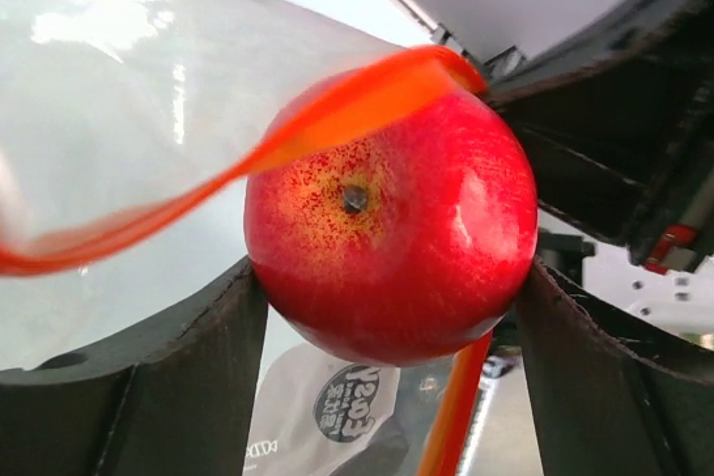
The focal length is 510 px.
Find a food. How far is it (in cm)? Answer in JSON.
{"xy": [391, 239], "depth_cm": 10.8}
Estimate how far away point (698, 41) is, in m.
0.13
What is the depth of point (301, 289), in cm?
11.5
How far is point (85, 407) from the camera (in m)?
0.06
